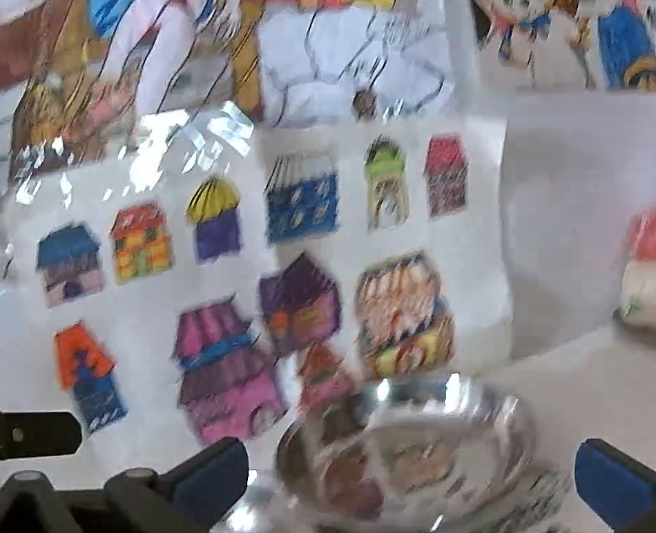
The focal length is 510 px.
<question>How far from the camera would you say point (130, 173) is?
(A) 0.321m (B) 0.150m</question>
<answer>(A) 0.321m</answer>
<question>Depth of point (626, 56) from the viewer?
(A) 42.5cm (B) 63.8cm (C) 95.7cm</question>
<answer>(A) 42.5cm</answer>
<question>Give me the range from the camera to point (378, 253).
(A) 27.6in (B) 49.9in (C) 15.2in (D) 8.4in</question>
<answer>(C) 15.2in</answer>
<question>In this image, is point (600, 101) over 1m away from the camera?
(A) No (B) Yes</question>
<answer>(A) No</answer>
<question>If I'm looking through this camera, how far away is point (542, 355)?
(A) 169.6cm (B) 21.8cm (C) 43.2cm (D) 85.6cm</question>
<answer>(C) 43.2cm</answer>
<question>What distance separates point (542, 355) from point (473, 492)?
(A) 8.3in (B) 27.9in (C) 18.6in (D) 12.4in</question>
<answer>(A) 8.3in</answer>
